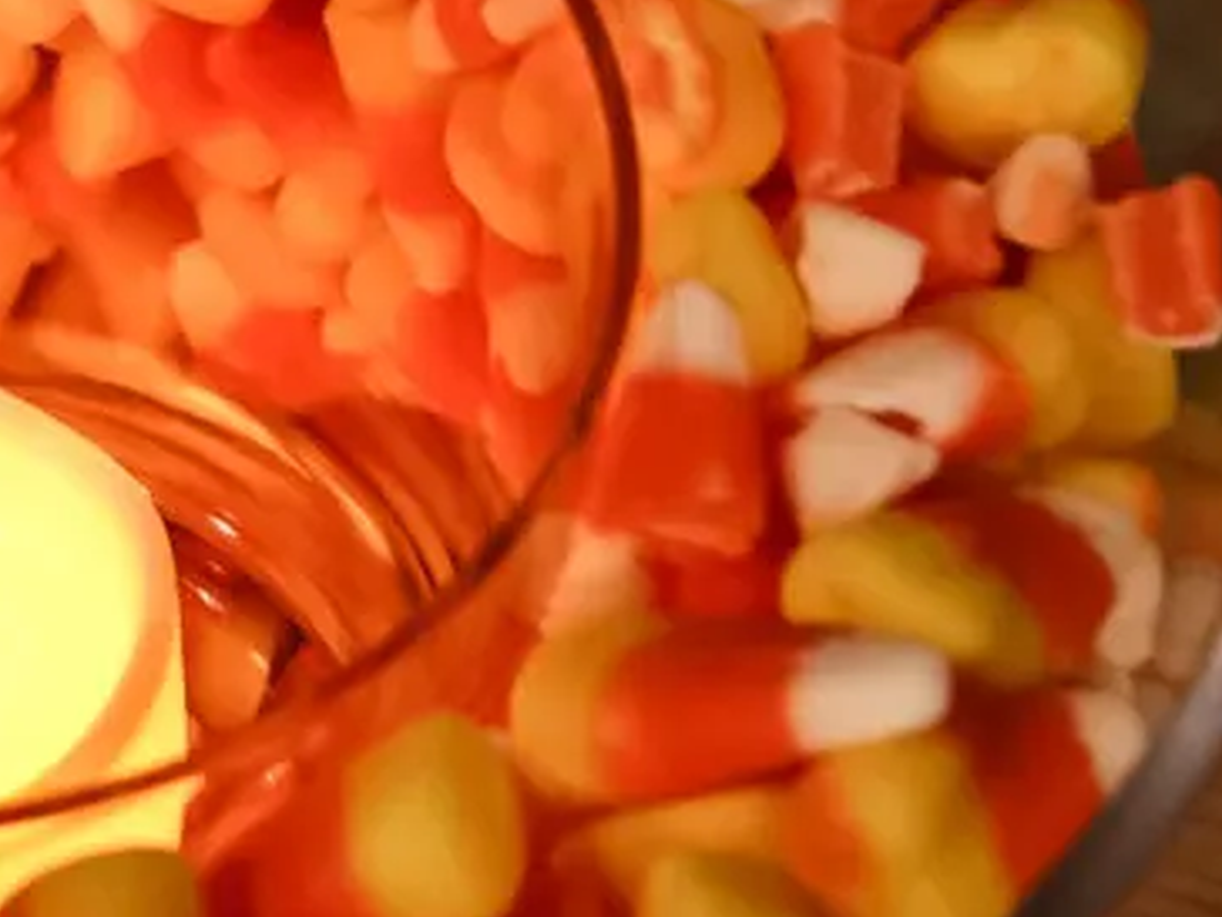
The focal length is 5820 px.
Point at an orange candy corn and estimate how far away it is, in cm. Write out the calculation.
Position in the image: (710, 707)
Edge pixels: (508, 727), (951, 683)
Size in the image = sqrt((951 - 508)**2 + (727 - 683)**2) = 445 px
Actual size ~ 2.3 cm
Depth = focal length * actual size / size in the image = 5820 * 2.3 / 445 = 30.1 cm
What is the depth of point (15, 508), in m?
0.363
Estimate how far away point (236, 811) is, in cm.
30.6
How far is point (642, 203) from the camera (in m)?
0.322
